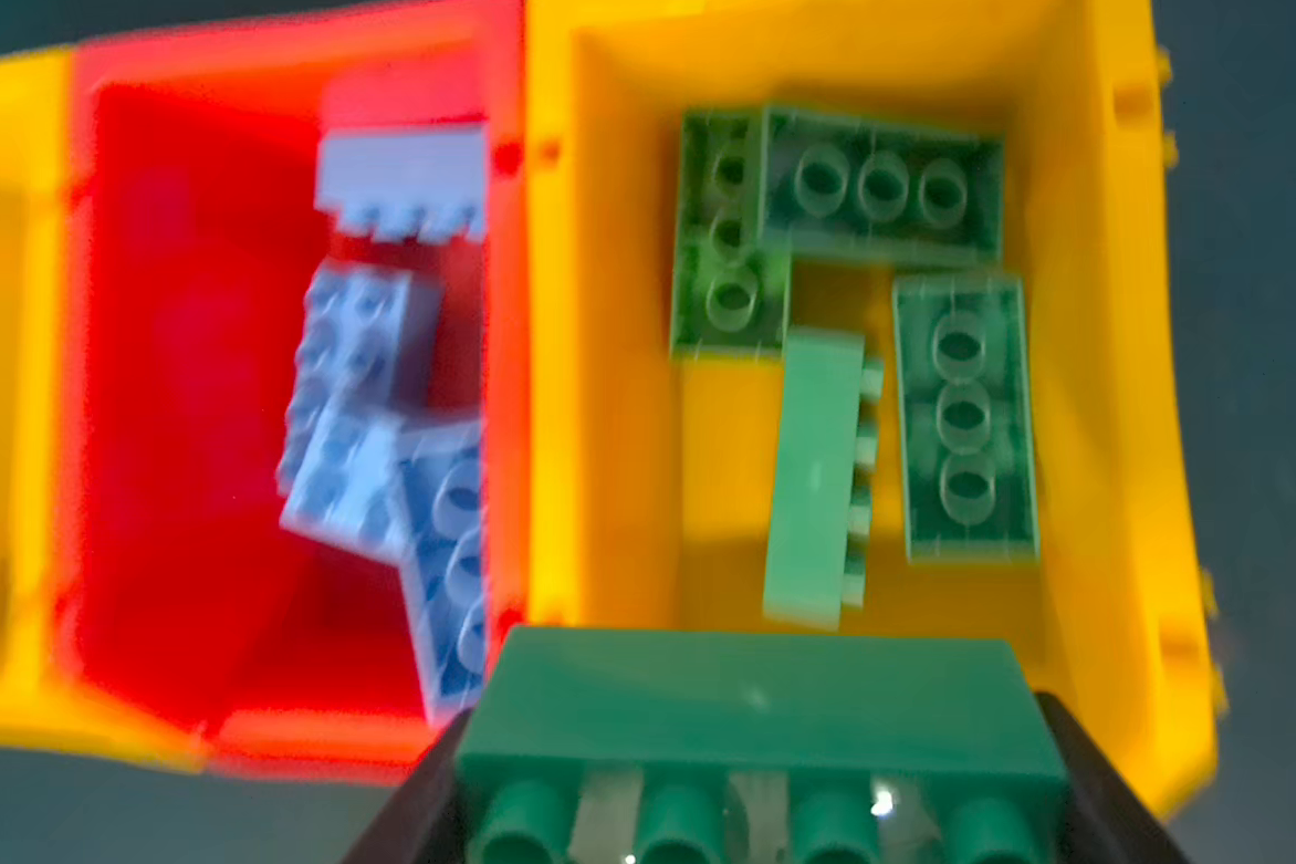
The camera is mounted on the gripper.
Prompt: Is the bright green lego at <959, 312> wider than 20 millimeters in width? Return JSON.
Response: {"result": true}

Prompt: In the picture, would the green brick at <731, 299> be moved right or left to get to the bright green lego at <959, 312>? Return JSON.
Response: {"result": "right"}

